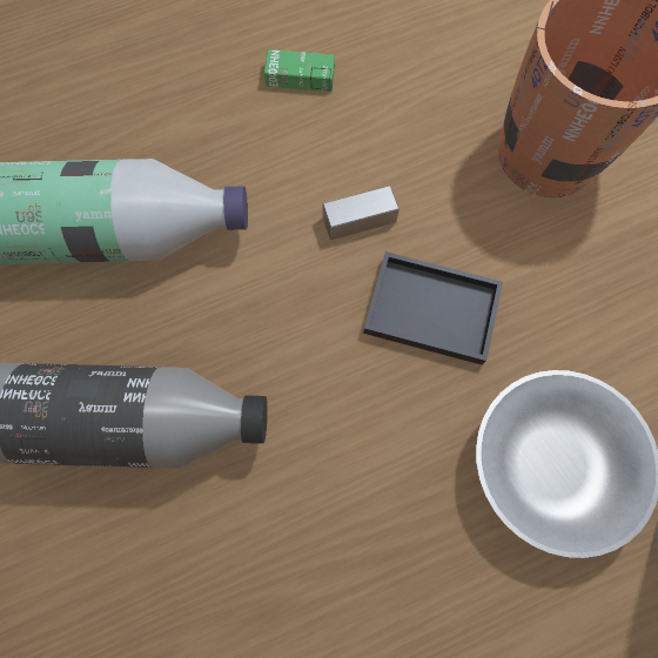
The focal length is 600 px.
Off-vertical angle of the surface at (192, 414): 61 degrees
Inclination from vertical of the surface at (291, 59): 90 degrees
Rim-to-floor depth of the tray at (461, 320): 9mm
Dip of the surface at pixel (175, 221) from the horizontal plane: 53 degrees
